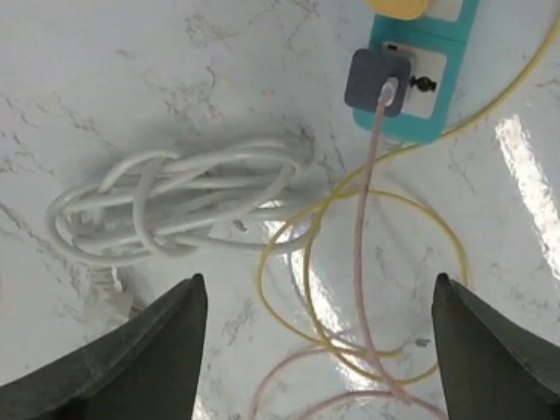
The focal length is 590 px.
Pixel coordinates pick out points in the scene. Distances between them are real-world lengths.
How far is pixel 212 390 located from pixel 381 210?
0.19m

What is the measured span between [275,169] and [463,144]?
114 mm

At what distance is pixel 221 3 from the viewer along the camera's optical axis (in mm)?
346

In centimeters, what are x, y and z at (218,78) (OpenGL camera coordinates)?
(-3.7, 8.0, -35.9)

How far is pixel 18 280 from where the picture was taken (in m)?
0.45

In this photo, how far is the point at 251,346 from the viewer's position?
1.338 ft

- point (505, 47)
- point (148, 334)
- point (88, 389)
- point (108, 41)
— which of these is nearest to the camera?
point (88, 389)

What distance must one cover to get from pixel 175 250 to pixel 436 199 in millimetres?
162

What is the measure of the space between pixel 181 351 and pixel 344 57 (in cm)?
24.6

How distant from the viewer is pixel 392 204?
34.9 centimetres

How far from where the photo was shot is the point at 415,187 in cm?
34.2

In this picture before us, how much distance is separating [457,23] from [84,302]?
29.3 cm

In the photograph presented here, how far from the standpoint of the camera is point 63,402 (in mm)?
77

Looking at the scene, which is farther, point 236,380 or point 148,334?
point 236,380

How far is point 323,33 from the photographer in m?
0.33

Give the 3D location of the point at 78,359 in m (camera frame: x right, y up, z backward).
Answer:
(-0.032, -0.024, -0.096)

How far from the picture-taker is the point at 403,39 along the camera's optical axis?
0.29 m

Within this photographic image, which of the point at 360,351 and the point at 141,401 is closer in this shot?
the point at 141,401

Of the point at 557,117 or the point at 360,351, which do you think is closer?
the point at 557,117

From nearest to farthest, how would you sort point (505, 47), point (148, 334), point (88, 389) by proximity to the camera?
point (88, 389) < point (148, 334) < point (505, 47)

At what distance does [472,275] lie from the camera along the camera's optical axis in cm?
34.7

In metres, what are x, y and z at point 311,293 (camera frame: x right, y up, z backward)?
(0.021, -0.055, -0.383)

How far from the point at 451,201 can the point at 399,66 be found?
10.5cm
